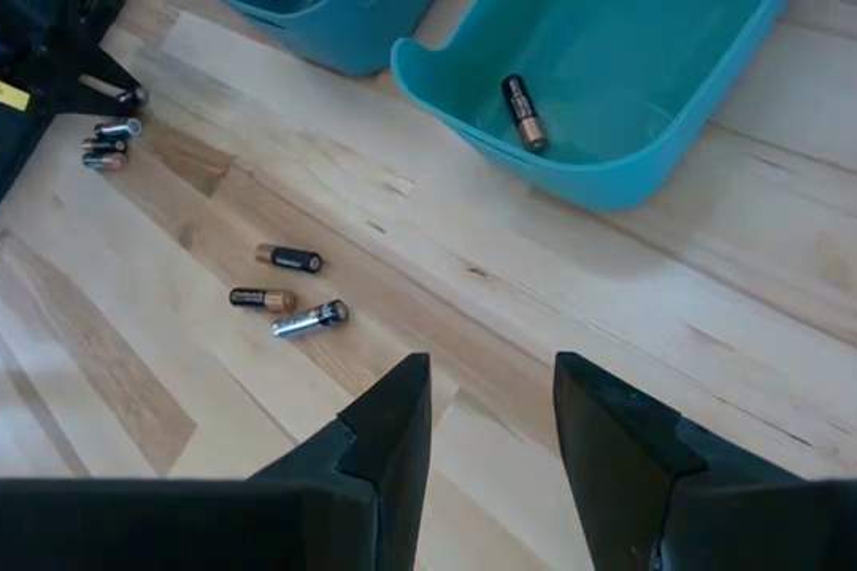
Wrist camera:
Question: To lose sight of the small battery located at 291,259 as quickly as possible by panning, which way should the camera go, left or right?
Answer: Right.

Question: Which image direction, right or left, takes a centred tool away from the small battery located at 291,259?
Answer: Right.

